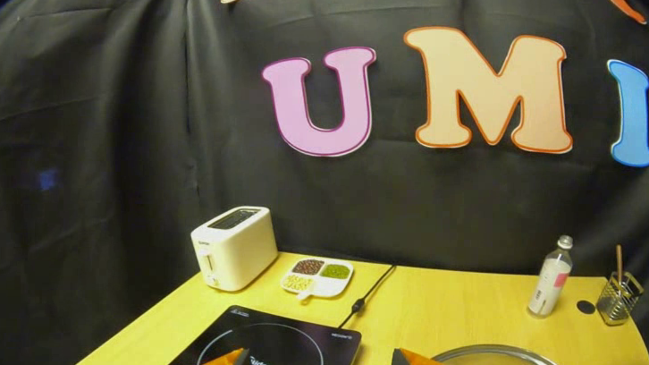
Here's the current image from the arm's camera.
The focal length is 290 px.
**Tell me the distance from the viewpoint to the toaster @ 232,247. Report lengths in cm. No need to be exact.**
56 centimetres.

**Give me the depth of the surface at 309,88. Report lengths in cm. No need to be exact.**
64 centimetres.

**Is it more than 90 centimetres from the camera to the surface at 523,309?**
No.

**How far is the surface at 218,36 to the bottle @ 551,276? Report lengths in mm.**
1050 millimetres.

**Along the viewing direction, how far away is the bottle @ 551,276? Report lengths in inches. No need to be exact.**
15 inches.

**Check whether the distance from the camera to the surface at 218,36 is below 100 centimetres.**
Yes.

